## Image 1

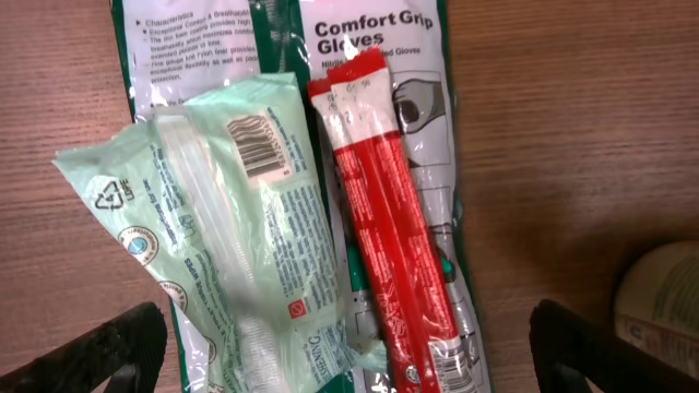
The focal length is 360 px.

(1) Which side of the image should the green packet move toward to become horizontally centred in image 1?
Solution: right
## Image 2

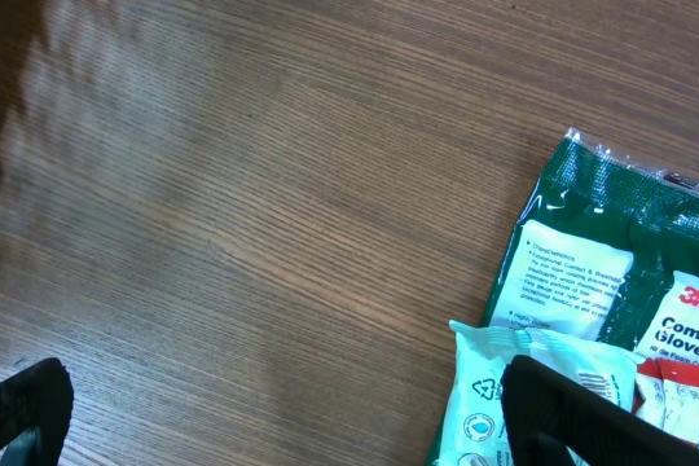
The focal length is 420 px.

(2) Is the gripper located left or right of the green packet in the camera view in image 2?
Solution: left
